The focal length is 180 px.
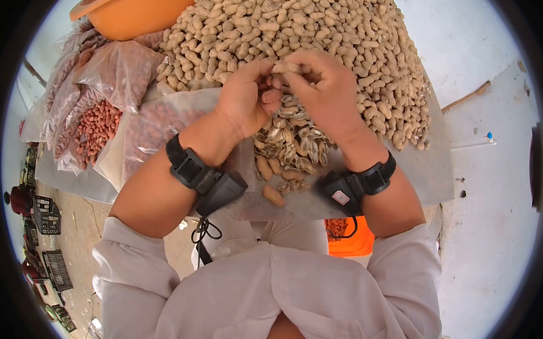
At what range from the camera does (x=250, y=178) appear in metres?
0.239

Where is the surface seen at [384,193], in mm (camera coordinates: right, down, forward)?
(147, 32, 197)

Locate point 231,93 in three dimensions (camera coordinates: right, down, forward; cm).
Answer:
(-4.4, -8.3, 18.0)

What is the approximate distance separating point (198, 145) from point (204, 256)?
0.400 meters

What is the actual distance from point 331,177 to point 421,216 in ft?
0.535

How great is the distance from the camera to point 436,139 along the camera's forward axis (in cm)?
32.0

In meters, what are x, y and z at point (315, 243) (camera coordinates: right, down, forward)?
(0.125, 0.211, 0.467)

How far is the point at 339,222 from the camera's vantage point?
3.275 ft

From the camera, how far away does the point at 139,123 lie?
23.1 centimetres

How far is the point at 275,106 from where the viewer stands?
0.235m

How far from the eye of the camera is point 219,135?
0.192m

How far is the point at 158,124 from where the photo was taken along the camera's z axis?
235 mm

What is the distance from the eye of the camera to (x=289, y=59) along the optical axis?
179mm

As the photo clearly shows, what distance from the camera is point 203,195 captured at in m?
0.206

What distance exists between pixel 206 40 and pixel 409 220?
0.421 m

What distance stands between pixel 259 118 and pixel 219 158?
73 mm

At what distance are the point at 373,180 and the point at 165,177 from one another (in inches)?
9.79

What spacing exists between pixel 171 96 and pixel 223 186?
181mm
